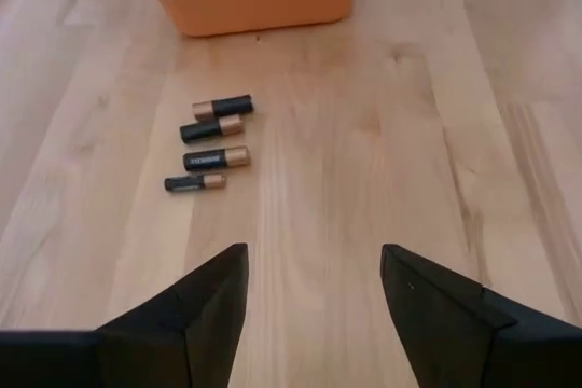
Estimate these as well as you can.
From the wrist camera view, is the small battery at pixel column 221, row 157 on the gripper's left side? yes
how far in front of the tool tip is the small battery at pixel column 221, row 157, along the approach 16.5 cm
